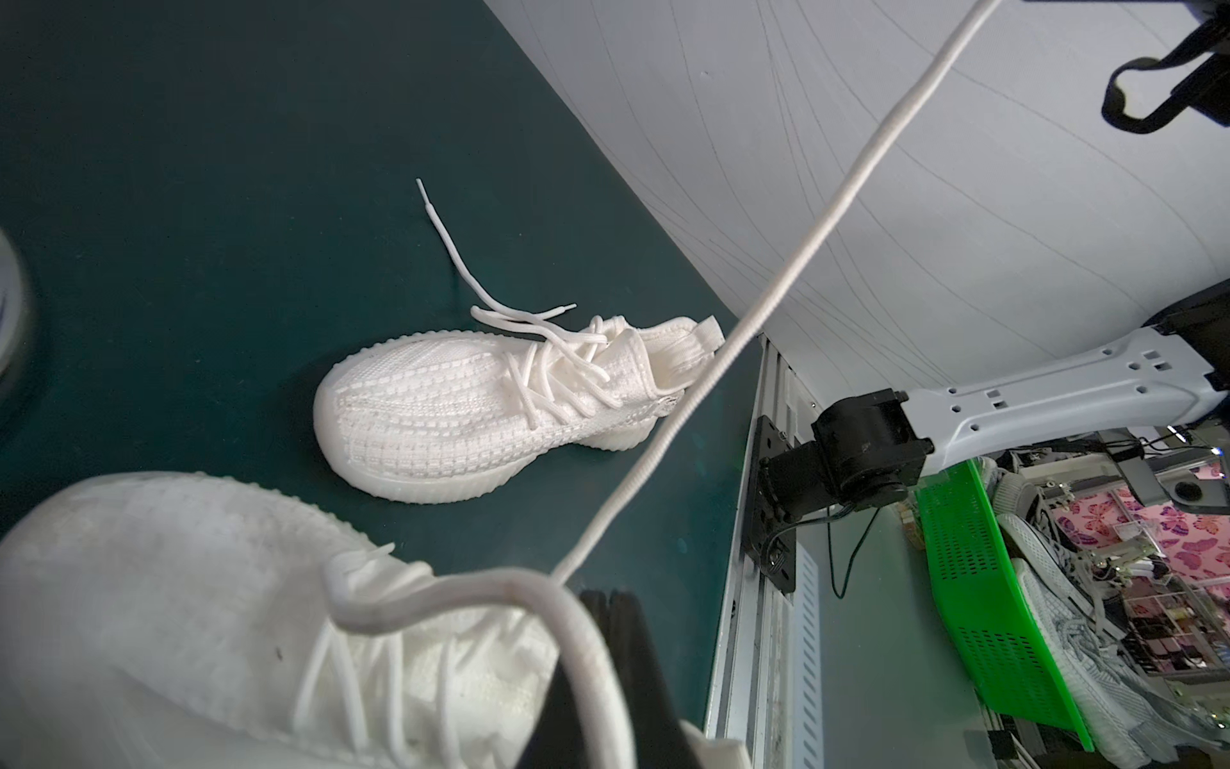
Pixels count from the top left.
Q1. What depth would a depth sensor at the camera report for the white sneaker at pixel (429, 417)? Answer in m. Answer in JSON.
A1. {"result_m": 0.212}

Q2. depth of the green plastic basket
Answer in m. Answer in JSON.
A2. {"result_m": 0.594}

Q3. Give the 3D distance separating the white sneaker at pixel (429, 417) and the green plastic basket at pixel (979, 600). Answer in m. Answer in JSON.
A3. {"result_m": 0.764}

